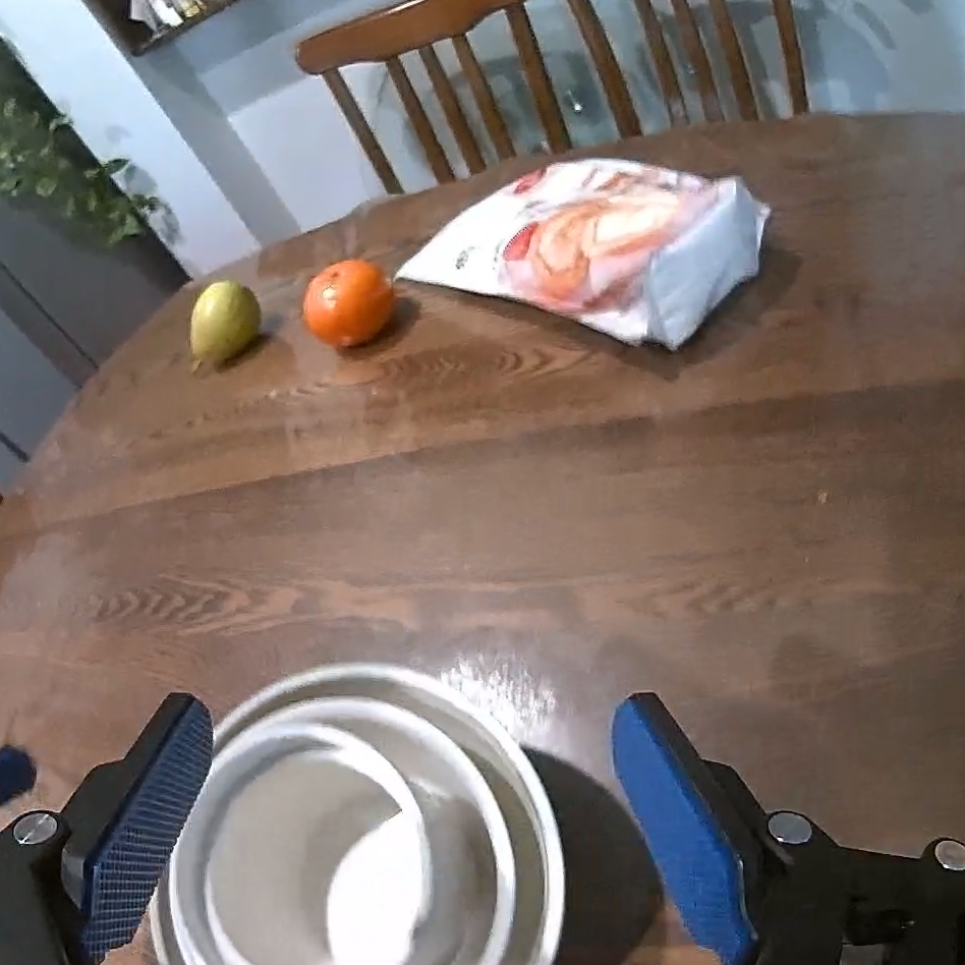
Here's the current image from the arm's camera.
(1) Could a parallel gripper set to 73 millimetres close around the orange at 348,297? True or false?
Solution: True
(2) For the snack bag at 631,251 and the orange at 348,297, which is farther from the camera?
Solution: The orange
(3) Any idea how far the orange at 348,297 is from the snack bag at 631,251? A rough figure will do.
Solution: Roughly 18 centimetres
